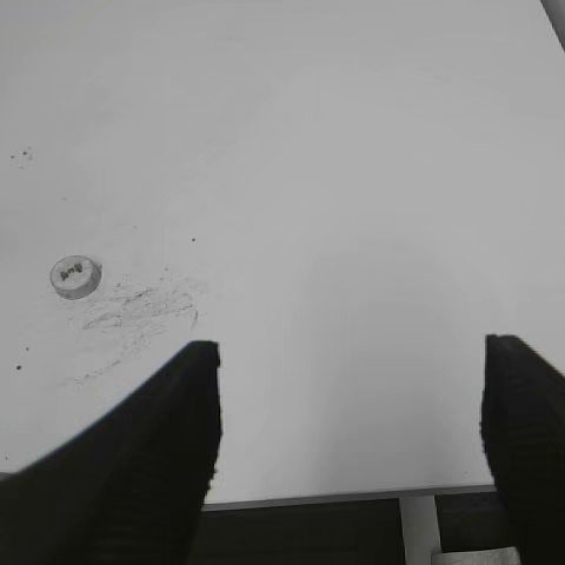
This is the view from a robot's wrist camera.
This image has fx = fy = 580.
- how much to nudge the hand left or right for the cap located at (75, 276)
Measure in mm. Tell me briefly.
- Looks like 186 mm to the left.
- Approach-axis distance from fingertips to the cap located at (75, 276), please. Measure in mm. Tell me briefly.
- 262 mm more.
